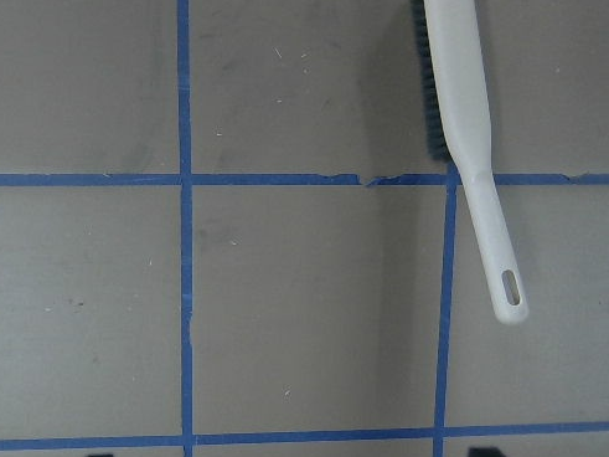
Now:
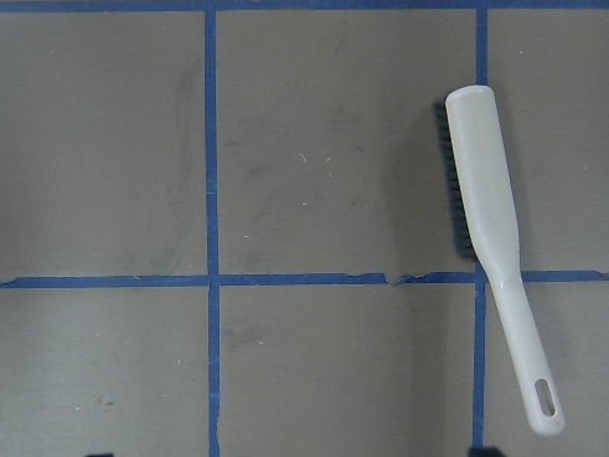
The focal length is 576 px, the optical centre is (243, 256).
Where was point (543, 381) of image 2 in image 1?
[510, 272]
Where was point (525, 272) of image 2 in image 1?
[496, 174]
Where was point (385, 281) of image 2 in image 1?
[358, 182]
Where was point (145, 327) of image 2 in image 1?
[116, 226]
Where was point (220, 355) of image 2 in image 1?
[192, 256]
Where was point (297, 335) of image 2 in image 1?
[269, 236]
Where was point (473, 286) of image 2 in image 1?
[444, 188]
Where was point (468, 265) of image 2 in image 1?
[440, 166]
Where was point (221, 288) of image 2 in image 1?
[193, 188]
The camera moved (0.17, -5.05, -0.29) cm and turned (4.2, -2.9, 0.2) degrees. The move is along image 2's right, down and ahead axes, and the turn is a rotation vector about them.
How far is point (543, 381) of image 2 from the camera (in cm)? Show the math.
Same point in image 1: (510, 272)
Lens distortion: small
Without the rotation = (510, 272) rotated by (-4.2, 2.9, -0.2) degrees = (548, 314)
Parallax in y = 314 - 381 = -67 px
Pixels from centre = 314 - 256 = 58 px
Depth = (focal length * move down - pixels from centre * move ahead) / parallax = (576 * (-5.05) - 58 * (-0.29)) / (-67) = (-2908.8 - (-16.82)) / (-67) = -2891.98 / (-67) = 43.2 cm
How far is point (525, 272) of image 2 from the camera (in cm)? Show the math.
Same point in image 1: (496, 174)
Lens distortion: small
Without the rotation = (496, 174) rotated by (-4.2, 2.9, -0.2) degrees = (529, 214)
Parallax in y = 214 - 272 = -58 px
Pixels from centre = 214 - 256 = -42 px
Depth = (focal length * move down - pixels from centre * move ahead) / parallax = (576 * (-5.05) - (-42) * (-0.29)) / (-58) = (-2908.8 - 12.18) / (-58) = -2920.98 / (-58) = 50.4 cm
